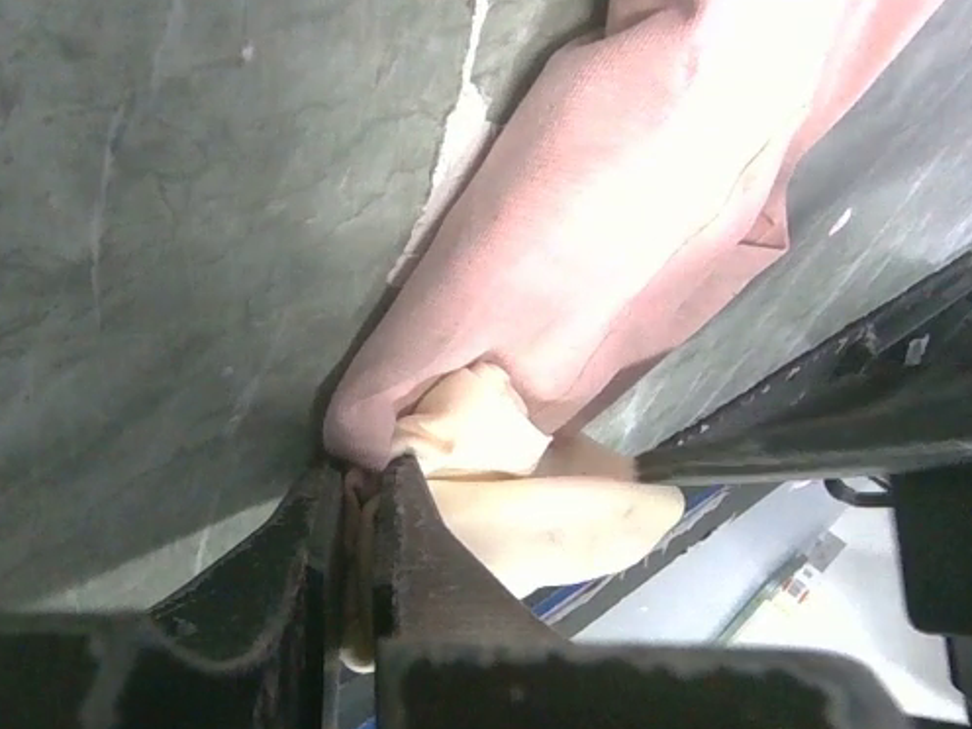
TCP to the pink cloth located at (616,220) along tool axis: 22 mm
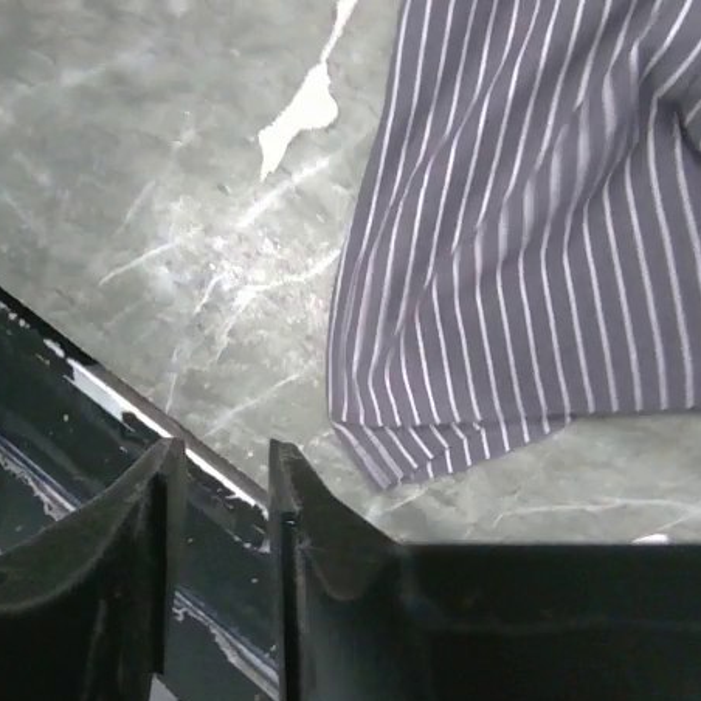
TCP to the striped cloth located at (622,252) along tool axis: 67 mm
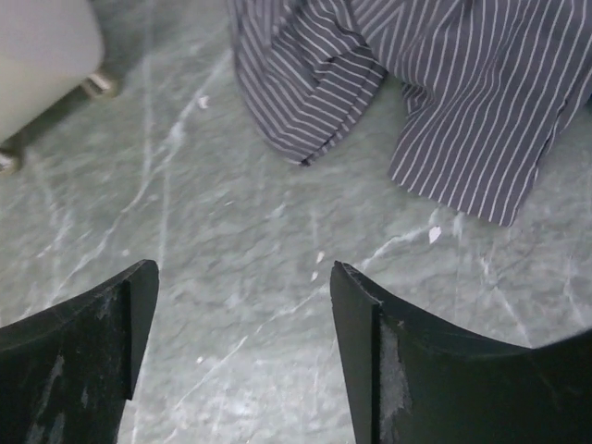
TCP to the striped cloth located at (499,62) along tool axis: 142 mm
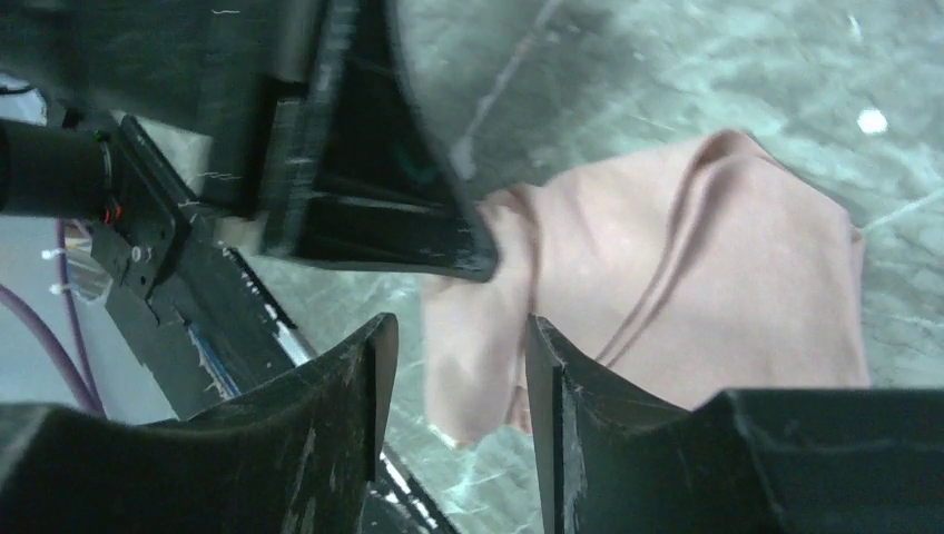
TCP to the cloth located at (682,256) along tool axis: 27 mm
